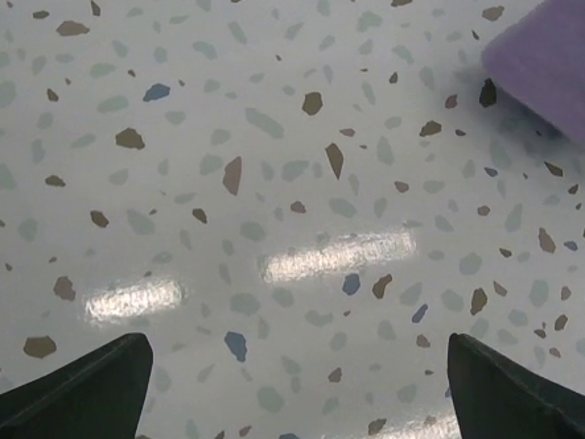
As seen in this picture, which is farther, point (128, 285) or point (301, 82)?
point (301, 82)

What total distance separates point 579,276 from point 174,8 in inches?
14.23

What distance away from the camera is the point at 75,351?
33.0 centimetres

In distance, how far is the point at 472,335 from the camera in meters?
0.36

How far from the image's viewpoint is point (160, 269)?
0.35m

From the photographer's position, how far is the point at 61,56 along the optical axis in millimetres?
371

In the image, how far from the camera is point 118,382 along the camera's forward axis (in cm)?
12.5

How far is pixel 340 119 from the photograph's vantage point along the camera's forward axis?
15.12 inches

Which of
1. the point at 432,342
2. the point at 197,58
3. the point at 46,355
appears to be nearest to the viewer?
the point at 46,355

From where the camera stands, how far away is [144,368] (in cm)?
14.5

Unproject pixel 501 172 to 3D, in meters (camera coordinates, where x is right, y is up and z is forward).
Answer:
(0.161, 0.037, 0.389)

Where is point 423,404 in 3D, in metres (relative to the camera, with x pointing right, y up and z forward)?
(0.091, -0.129, 0.345)

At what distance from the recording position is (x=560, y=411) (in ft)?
0.27

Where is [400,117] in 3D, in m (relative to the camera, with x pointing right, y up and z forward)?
(0.082, 0.076, 0.390)

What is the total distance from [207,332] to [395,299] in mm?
132

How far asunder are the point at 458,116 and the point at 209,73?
0.621ft

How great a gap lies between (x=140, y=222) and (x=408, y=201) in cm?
18.9

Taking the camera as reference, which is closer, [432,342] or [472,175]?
[432,342]

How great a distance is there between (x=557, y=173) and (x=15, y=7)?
0.41 meters

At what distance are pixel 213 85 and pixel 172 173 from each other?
2.80 inches

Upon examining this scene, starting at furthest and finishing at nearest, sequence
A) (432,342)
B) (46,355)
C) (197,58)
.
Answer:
(197,58)
(432,342)
(46,355)

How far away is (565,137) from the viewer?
0.40m

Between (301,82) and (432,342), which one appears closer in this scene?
(432,342)
